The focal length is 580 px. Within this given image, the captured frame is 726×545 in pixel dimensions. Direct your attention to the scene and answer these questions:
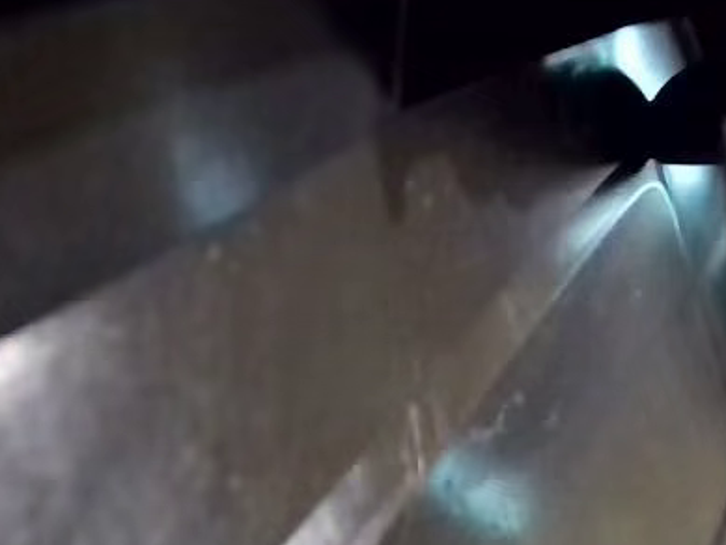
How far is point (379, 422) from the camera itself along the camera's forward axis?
6.1cm

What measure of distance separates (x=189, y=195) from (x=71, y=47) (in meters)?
0.013

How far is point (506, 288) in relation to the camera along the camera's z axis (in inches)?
3.09

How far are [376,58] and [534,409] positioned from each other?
5.0 centimetres

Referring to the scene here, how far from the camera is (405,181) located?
0.068 m

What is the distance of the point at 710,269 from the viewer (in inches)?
4.91

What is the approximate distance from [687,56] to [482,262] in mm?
89

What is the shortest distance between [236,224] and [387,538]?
35 millimetres

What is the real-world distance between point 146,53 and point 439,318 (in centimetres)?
4.0

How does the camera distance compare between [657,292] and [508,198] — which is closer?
[508,198]

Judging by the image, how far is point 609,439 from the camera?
90 mm

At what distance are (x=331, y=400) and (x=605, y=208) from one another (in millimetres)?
65

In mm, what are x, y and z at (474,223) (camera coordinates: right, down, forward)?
(15, -6, 76)

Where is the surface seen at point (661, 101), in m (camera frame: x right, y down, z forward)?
(0.052, -0.030, 0.101)

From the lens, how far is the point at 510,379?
0.252ft

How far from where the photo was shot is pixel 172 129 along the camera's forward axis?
0.051 m

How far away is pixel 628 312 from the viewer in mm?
99

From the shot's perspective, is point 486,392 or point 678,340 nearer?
point 486,392

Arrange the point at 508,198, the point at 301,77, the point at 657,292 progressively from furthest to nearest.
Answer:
the point at 657,292, the point at 508,198, the point at 301,77

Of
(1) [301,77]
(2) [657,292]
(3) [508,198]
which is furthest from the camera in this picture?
(2) [657,292]

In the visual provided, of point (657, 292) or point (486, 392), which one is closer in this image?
point (486, 392)

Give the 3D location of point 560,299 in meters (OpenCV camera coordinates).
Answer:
(0.030, 0.004, 0.087)

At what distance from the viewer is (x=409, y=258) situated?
68 millimetres
